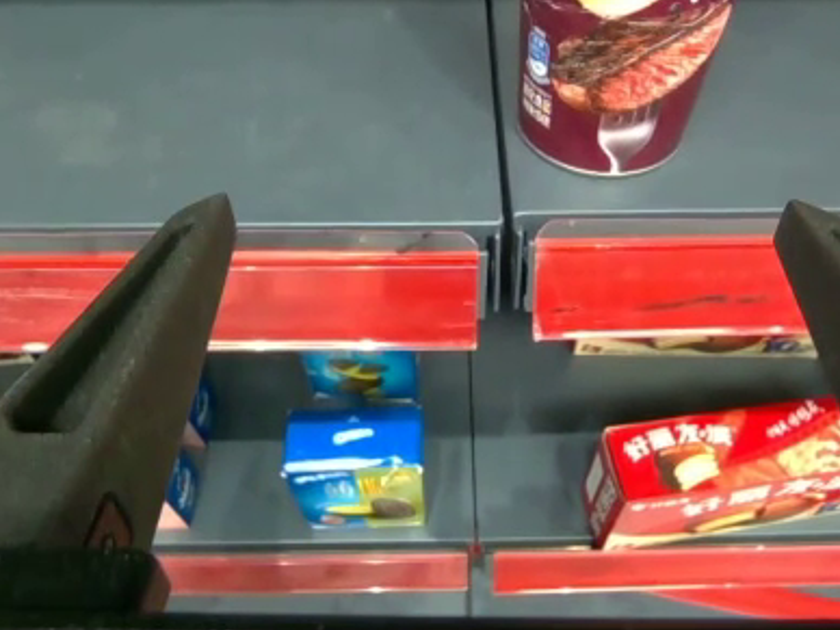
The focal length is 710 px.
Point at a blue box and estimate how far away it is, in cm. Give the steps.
Pixel: (356, 449)
Edge pixels: (284, 470), (420, 465)
Apparent span = sqrt((420 - 284)**2 + (470 - 465)**2) = 136 px
Actual span ~ 8.8 cm
Depth = focal length * actual span / apparent span = 710 * 8.8 / 136 = 45.9 cm
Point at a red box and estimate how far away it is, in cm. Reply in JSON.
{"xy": [726, 470], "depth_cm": 47.5}
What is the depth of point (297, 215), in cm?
24.7
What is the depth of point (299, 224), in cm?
24.4
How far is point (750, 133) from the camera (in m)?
0.267
